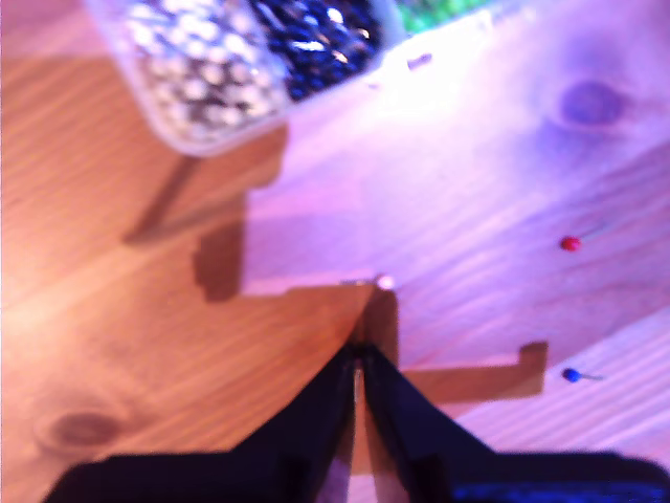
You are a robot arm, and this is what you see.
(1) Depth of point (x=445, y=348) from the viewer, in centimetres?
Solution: 13.5 centimetres.
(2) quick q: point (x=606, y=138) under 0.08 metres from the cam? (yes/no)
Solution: No.
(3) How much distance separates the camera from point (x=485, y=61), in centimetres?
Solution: 11.1 centimetres.
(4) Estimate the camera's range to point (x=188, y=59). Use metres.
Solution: 0.096 metres.
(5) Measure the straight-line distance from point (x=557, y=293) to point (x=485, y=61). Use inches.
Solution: 2.6 inches.
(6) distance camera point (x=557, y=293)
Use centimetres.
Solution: 13.3 centimetres.
